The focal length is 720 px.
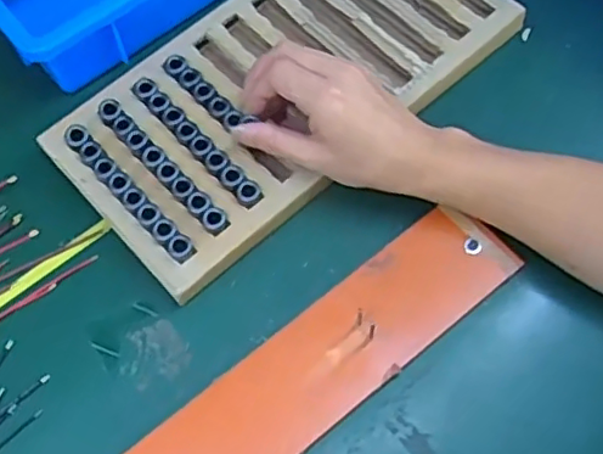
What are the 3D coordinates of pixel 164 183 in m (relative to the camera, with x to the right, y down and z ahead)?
(-0.099, -0.031, 0.518)

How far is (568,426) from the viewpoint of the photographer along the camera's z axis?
462mm

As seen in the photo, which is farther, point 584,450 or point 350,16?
point 350,16

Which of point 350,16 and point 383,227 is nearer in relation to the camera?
point 383,227

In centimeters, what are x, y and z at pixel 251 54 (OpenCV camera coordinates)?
(-4.0, -13.5, 56.3)

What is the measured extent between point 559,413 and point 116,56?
41.7cm

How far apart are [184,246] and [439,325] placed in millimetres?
181

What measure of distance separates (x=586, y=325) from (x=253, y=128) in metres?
0.259

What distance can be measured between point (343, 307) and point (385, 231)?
7.0 cm

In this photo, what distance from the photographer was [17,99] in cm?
56.6

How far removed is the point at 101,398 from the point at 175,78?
0.241 metres

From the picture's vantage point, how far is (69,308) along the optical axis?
0.504m

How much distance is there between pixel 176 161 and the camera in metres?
0.526

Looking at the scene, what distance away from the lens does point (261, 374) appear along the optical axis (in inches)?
18.62

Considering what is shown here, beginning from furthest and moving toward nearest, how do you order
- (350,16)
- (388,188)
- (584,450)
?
(350,16)
(388,188)
(584,450)

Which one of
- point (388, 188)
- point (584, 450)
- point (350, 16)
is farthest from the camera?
point (350, 16)

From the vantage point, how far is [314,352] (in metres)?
0.478

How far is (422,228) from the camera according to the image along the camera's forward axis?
0.510 meters

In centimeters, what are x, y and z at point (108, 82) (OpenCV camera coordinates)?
(-15.4, -11.5, 57.3)

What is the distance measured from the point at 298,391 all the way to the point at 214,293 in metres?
0.090

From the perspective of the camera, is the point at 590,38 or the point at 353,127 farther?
the point at 590,38

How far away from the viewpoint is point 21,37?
0.519 m

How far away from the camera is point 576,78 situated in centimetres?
57.9
